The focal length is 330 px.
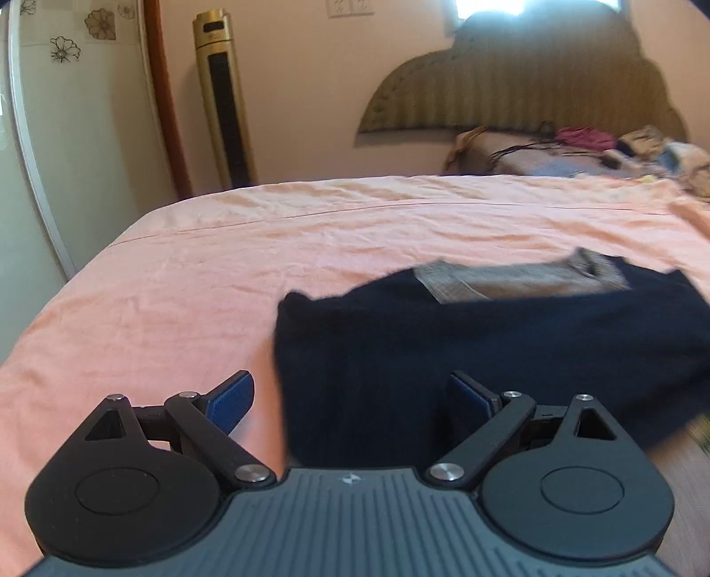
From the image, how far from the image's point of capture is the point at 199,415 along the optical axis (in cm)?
8.2

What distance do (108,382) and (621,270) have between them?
1.509ft

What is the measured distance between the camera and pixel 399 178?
1.682ft

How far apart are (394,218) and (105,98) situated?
3.300ft

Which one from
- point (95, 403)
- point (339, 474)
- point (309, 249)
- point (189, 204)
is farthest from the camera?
point (189, 204)

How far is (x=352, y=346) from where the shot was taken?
0.640ft

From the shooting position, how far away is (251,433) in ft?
0.537

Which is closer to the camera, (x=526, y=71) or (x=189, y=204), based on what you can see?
(x=189, y=204)

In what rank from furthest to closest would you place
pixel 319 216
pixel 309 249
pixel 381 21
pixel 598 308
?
pixel 381 21 → pixel 319 216 → pixel 309 249 → pixel 598 308

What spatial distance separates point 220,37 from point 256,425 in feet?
3.648

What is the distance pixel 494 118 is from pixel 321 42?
725 millimetres

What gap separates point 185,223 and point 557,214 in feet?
1.680

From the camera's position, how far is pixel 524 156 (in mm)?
789

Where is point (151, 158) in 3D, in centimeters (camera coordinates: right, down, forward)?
(-74.7, -51.8, 101.2)

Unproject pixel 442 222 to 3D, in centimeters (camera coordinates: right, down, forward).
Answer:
(10.4, -8.3, 36.0)

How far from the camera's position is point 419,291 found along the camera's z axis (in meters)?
0.242

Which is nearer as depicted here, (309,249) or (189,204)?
(309,249)

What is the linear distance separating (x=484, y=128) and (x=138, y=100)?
1.314 m

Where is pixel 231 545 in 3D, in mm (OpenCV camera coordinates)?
(-19, 40, 39)

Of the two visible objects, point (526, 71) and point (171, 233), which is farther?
point (526, 71)

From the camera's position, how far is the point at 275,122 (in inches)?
43.16

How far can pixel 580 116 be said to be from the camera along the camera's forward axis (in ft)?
3.449

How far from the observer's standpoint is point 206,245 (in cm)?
36.6
